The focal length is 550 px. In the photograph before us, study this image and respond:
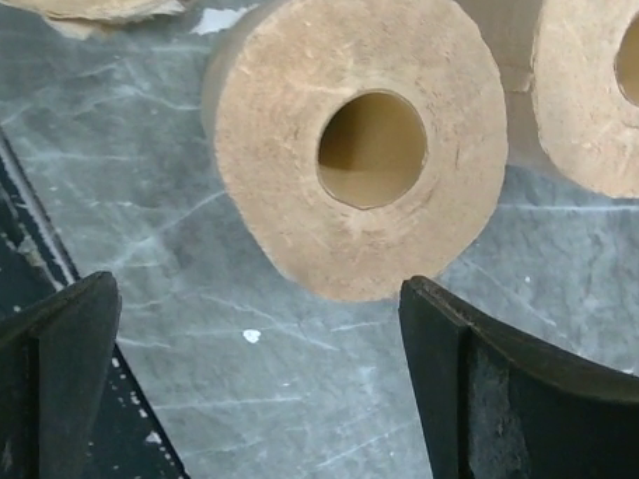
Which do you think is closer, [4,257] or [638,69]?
[638,69]

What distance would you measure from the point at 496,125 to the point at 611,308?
0.845 ft

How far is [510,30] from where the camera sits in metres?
0.202

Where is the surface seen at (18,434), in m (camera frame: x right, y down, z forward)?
(-0.048, 0.031, 0.085)

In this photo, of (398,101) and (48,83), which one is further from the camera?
(48,83)

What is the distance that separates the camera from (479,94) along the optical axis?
19.2 cm

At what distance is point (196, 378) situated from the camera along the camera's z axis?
33.0 centimetres

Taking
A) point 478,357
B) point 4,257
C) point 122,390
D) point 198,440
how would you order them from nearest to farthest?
point 478,357 < point 4,257 < point 122,390 < point 198,440

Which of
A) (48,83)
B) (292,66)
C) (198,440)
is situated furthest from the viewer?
(198,440)

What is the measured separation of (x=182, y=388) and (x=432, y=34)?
248 millimetres

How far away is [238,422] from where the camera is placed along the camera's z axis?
350 mm

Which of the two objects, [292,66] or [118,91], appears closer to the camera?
[292,66]

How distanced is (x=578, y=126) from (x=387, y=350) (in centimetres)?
19.5

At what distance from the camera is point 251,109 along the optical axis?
0.572 feet

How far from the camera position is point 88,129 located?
26.1 cm

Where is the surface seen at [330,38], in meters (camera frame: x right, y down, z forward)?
(0.003, -0.064, 0.172)

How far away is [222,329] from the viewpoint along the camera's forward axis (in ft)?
1.057

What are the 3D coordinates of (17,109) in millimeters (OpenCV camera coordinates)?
(-144, -62, 250)

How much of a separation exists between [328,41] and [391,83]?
1.01 inches

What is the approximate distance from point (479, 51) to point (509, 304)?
0.734ft

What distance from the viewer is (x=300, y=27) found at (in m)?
0.169

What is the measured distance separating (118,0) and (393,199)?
11.1 cm

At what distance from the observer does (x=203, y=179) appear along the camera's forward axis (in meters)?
0.286
